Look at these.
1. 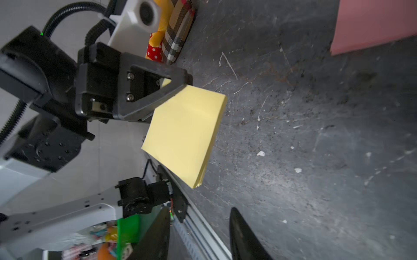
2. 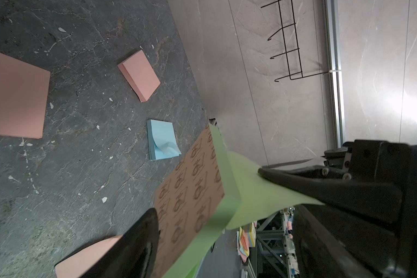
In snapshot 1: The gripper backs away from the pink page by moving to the left.
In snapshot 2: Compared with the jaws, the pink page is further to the left in the image.
